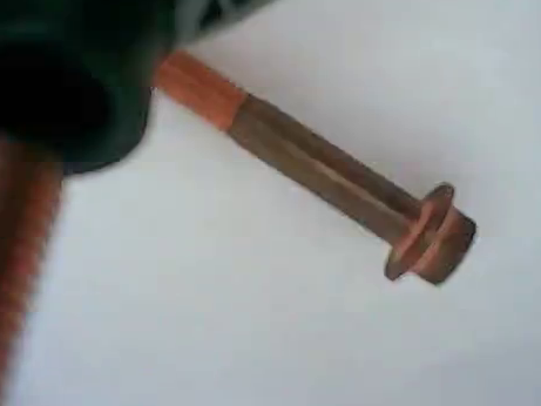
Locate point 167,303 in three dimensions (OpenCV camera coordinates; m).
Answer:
(-0.033, 0.032, 0.171)

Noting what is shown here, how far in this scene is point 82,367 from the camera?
17.2cm

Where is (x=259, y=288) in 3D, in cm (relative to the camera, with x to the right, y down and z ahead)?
(-0.3, 2.7, 17.2)

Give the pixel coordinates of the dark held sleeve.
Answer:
[29, 82]

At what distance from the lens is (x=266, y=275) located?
6.72 inches

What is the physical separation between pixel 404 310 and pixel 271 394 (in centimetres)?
5.3

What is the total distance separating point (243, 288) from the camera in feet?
0.563

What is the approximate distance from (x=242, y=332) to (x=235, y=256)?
2.7 cm

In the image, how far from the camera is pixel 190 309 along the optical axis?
0.565 ft

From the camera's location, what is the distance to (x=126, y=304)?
170mm

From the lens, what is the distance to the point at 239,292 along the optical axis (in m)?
0.172

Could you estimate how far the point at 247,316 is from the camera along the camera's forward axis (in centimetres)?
17.4

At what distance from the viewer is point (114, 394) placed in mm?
175

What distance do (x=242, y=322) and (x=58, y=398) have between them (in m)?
0.063
